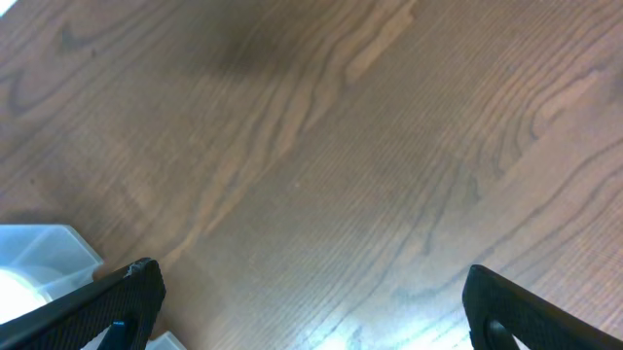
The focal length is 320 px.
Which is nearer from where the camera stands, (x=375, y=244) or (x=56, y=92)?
(x=375, y=244)

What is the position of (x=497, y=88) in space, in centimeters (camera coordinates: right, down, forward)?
(19.7, -8.8, 32.7)

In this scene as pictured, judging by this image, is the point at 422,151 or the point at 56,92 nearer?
the point at 422,151

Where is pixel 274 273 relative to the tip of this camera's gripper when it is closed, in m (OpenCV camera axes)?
(-0.035, 0.069, 0.234)

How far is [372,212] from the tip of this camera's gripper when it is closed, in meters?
0.241

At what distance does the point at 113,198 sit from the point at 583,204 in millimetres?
492

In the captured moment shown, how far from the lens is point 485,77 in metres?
0.328

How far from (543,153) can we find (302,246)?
266 millimetres

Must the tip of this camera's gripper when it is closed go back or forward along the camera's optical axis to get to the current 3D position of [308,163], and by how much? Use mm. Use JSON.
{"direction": "forward", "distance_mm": 239}

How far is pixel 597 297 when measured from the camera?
1.019ft

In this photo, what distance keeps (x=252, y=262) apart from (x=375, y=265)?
5.01 inches

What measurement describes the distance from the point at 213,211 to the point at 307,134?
12.9 centimetres

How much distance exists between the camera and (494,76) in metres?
0.328

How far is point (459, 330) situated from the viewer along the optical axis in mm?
316

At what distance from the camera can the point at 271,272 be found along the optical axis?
0.329m

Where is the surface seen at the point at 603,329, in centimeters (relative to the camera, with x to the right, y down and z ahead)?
(28.9, 15.3, 30.8)

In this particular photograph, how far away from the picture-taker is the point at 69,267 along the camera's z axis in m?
0.316

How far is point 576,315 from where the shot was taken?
0.311 meters

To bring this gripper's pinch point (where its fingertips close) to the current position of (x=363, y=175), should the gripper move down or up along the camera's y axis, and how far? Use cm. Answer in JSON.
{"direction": "up", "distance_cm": 3.3}

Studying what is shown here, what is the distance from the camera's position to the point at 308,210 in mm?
331

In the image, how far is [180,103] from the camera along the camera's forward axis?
345 mm

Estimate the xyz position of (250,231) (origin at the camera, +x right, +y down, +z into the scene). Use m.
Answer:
(-0.061, 0.061, 0.333)

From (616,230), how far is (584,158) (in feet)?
0.253

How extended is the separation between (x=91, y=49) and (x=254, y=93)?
197 millimetres

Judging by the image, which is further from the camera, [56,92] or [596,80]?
[56,92]
